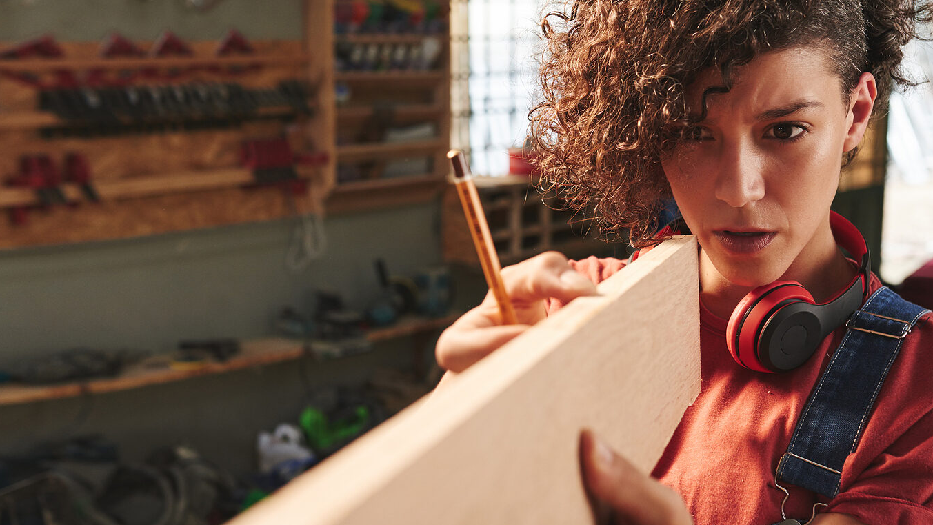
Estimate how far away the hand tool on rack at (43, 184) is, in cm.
351.0
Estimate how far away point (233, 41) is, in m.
4.055
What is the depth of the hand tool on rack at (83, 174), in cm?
362.9
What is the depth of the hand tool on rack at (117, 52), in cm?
361.3
